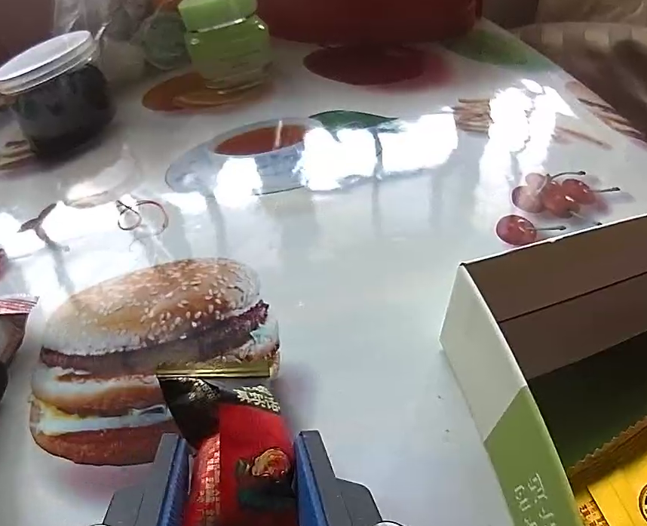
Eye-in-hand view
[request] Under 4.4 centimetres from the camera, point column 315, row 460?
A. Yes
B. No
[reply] B. No
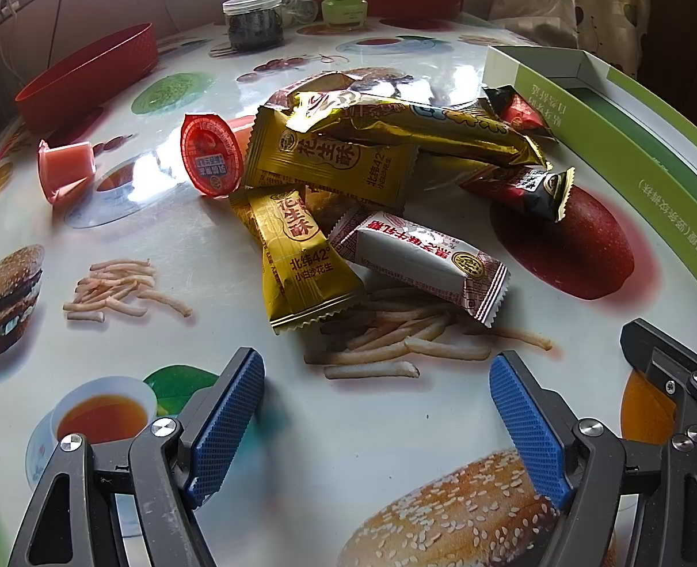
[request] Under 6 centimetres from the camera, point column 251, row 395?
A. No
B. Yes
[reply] A. No
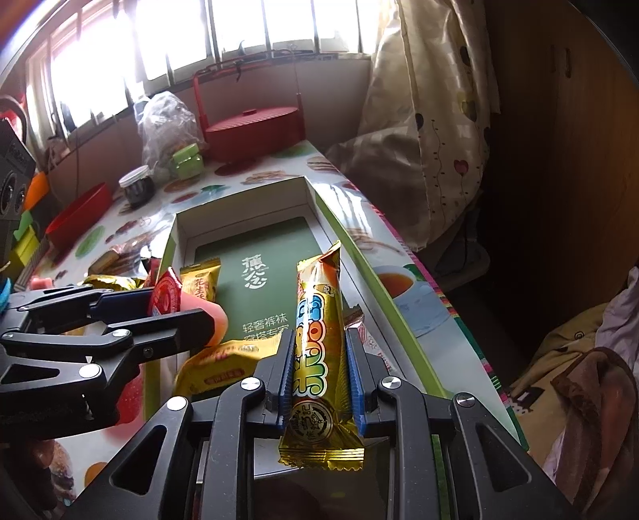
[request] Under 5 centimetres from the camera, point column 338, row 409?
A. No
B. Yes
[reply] A. No
